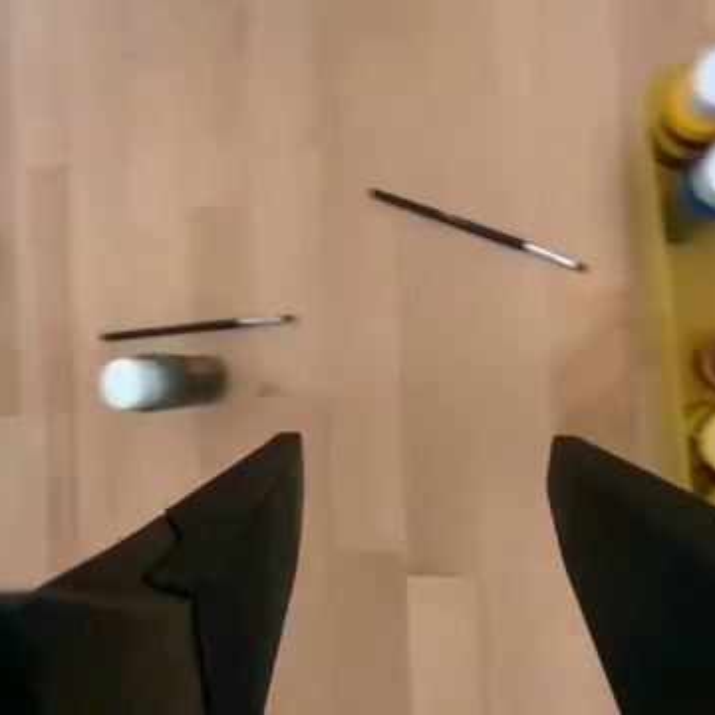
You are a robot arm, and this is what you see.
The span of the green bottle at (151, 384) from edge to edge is 31 mm.
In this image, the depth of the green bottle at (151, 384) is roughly 344 mm.
